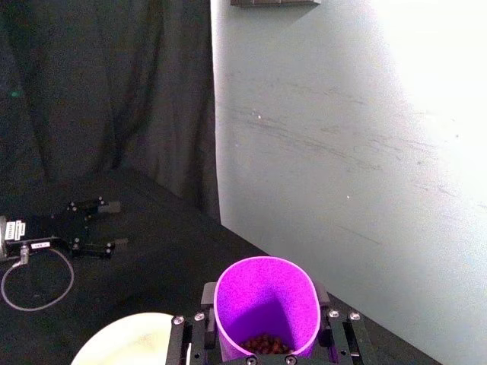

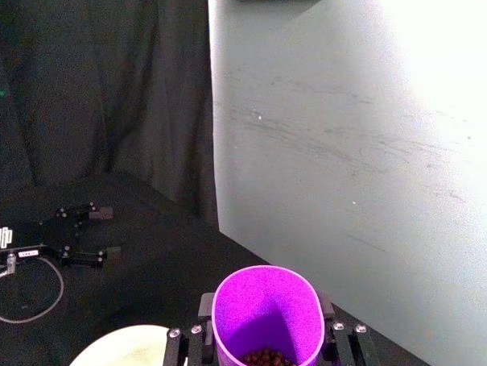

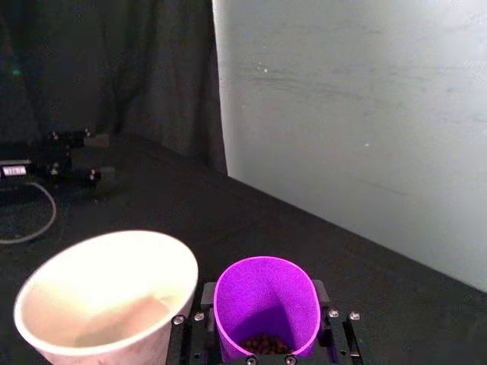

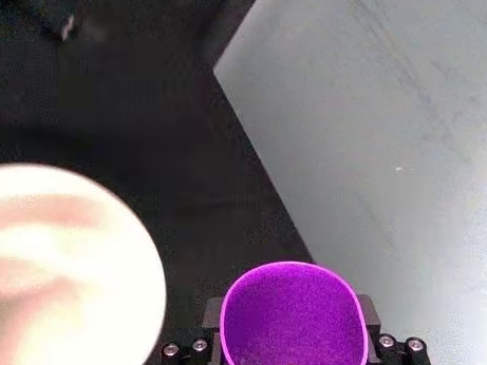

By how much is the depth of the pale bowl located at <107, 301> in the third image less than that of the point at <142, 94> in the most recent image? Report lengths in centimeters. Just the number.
17.7
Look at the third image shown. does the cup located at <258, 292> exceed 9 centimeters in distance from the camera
Yes
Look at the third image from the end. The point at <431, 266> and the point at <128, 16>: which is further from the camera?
point at <128, 16>
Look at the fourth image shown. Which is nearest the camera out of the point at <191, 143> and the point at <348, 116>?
point at <191, 143>
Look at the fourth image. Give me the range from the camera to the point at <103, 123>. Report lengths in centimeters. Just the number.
41.8
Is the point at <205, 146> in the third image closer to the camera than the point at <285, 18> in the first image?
No
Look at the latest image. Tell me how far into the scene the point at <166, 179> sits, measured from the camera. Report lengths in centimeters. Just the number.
42.4
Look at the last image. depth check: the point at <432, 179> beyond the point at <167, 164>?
Yes
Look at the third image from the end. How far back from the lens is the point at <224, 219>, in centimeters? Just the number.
113.7
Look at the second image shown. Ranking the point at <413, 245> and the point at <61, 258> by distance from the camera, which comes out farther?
point at <413, 245>
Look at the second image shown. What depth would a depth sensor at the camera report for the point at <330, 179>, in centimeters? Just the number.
78.4
